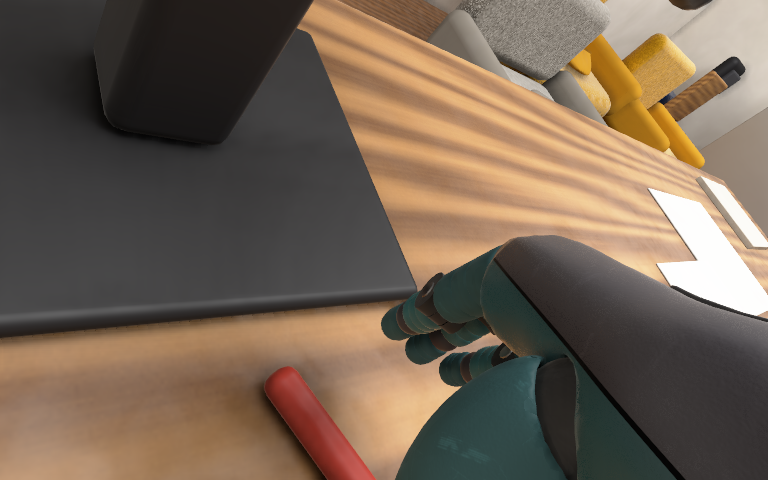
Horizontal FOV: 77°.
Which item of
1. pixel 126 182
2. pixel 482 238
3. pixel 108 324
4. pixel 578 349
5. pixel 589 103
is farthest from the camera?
pixel 589 103

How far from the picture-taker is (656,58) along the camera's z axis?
2.753m

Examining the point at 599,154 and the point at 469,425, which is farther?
the point at 599,154

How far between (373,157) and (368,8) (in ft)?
7.911

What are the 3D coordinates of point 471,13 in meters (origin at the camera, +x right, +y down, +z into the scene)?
(0.284, -0.734, 1.558)

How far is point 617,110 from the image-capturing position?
8.982 ft

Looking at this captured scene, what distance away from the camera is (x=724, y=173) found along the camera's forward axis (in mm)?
3403

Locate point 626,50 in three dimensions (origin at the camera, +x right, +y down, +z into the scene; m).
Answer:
(2.275, -1.778, 4.508)

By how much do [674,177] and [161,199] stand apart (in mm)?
1198

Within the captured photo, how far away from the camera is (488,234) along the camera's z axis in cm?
41.9

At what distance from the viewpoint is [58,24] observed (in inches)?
9.34

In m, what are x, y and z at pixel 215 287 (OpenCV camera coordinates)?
(-0.075, 0.021, 0.213)

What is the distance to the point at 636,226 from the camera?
713mm

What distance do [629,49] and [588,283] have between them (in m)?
5.284

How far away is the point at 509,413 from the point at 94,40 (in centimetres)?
25.3

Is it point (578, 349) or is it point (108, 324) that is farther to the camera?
point (108, 324)

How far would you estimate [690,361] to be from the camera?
0.200 ft

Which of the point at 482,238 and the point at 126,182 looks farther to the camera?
the point at 482,238

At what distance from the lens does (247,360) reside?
21.7 centimetres

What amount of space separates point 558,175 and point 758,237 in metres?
1.087

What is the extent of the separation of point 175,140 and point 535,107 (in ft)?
1.967

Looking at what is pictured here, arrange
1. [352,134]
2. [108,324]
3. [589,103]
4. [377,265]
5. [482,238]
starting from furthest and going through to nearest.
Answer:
[589,103], [482,238], [352,134], [377,265], [108,324]

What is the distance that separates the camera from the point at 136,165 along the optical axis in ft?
0.727
